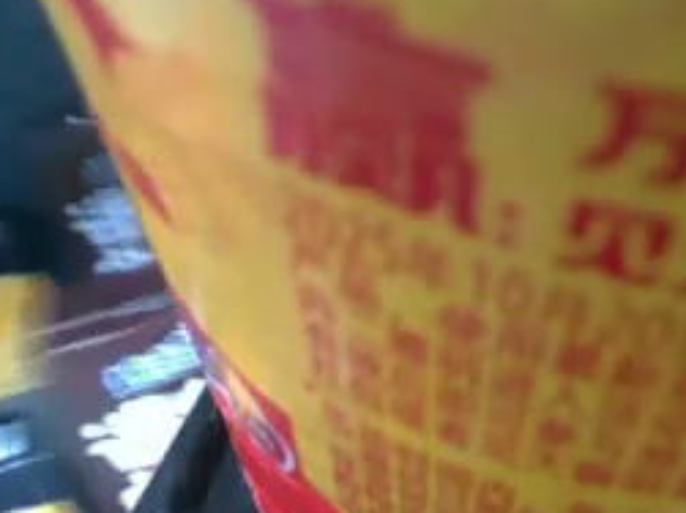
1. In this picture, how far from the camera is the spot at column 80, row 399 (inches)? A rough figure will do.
13 in
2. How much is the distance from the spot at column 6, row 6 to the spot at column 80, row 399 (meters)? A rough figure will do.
0.23 m
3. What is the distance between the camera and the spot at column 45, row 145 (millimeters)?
468 mm
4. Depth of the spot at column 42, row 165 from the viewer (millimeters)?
472 mm
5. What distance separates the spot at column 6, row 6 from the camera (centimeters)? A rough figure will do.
47 cm
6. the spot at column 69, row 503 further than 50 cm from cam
no
